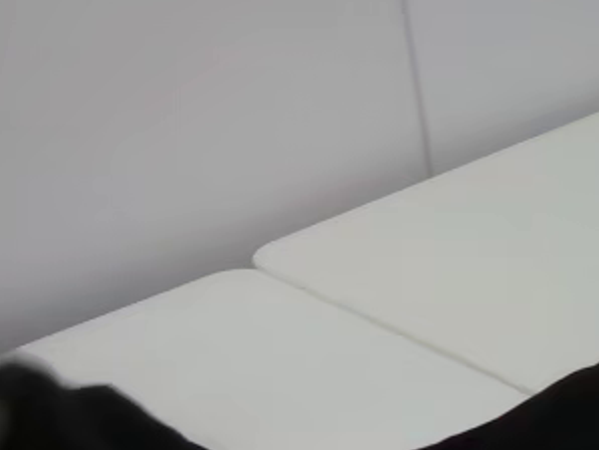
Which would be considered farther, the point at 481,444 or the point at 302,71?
the point at 302,71

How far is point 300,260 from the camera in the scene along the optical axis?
0.811 meters

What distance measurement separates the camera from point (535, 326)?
2.125 ft

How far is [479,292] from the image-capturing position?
0.704 meters

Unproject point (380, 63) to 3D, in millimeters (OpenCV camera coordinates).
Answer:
(60, -118, 894)

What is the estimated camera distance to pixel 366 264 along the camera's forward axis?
781 mm

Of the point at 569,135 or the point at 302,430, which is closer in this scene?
the point at 302,430

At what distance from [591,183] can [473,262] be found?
138 mm

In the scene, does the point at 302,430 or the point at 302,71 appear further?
the point at 302,71

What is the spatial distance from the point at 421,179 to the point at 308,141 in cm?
10.6

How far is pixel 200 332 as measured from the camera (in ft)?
2.402

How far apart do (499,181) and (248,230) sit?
0.185 m

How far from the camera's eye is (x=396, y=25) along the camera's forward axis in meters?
0.893

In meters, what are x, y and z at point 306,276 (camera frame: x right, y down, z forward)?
(0.004, 0.033, 0.783)

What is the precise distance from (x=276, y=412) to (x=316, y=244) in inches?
9.06

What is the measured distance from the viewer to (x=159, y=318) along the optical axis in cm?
76.8

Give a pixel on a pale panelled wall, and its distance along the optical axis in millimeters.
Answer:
(161,31), 812 millimeters

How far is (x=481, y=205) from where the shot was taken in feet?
2.741
